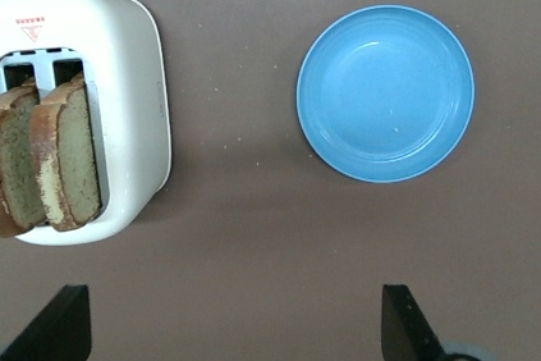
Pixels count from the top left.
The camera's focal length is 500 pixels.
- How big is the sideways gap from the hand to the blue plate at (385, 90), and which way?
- Right: 5.6 inches
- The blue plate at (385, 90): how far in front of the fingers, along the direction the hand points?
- 16.0 inches
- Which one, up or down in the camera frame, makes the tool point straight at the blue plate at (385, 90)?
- Up
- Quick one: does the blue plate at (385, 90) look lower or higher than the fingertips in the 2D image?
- Higher
